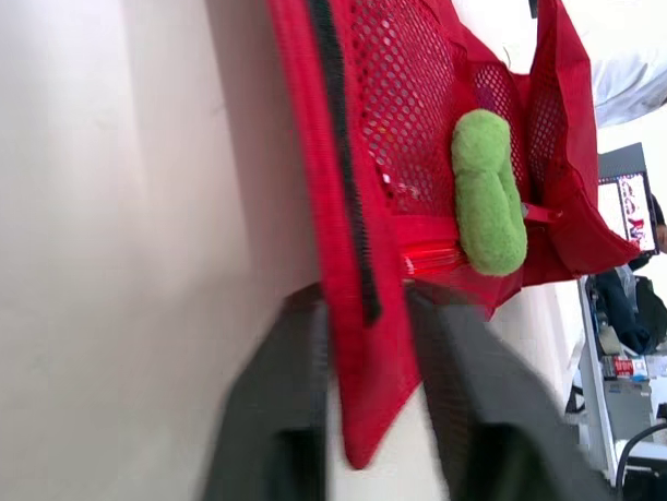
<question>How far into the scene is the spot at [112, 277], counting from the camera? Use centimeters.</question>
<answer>7.5</answer>
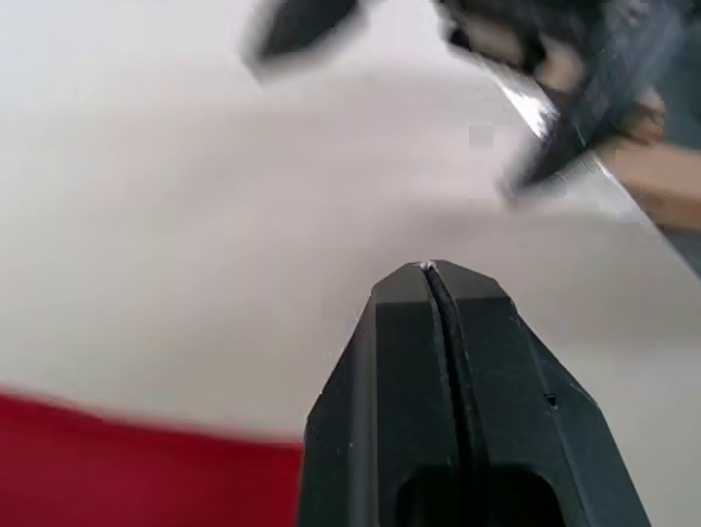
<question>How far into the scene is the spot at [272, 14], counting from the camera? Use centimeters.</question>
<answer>17.5</answer>
